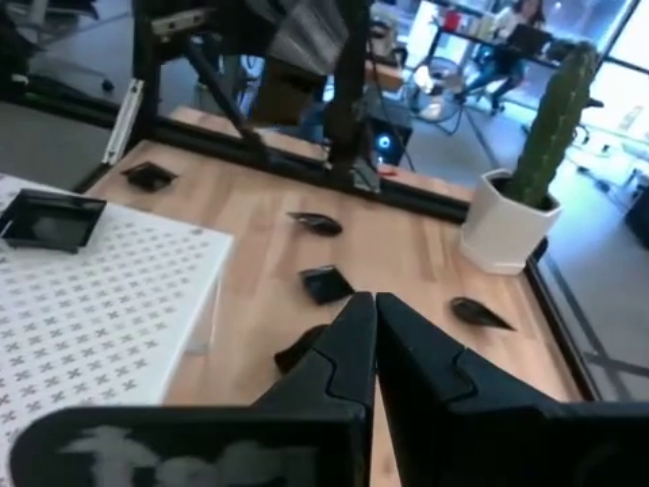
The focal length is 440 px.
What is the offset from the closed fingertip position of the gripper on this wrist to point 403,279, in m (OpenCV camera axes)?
(0.108, 0.037, 0.566)

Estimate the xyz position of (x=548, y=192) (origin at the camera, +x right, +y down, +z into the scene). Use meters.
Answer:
(0.372, -0.084, 0.710)

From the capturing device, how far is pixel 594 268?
2.754 m

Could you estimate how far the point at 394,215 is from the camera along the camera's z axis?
823mm

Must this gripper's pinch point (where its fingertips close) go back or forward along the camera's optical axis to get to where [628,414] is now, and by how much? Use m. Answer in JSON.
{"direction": "back", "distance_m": 0.075}

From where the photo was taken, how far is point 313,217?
72.6 centimetres

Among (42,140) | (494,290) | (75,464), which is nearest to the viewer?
(75,464)

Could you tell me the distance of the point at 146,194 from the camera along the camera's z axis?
68.1cm

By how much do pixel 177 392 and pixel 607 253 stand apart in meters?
3.336

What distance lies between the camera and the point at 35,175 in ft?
6.912

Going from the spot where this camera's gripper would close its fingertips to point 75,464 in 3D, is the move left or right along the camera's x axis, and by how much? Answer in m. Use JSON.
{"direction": "left", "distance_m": 0.036}

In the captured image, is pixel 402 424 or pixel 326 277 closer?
pixel 402 424

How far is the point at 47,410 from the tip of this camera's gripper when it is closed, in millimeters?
222

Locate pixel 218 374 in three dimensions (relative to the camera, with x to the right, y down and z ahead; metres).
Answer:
(-0.110, 0.136, 0.463)

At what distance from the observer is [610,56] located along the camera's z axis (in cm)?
432.6

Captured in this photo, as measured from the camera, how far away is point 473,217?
745 mm

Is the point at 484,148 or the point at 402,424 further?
the point at 484,148

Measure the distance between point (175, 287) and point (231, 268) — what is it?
0.264 metres

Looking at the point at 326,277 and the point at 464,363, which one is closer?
the point at 464,363

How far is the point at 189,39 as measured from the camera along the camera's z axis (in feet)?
1.127

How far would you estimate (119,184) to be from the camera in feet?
2.241

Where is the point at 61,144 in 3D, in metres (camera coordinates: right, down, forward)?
(-1.392, -0.528, 2.372)

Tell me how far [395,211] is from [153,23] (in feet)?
1.973

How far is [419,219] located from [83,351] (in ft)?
2.178

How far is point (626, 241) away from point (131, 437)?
396.3cm

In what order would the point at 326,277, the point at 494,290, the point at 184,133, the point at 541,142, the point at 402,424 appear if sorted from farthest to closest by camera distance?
the point at 184,133
the point at 494,290
the point at 541,142
the point at 326,277
the point at 402,424

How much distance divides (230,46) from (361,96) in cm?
40.5
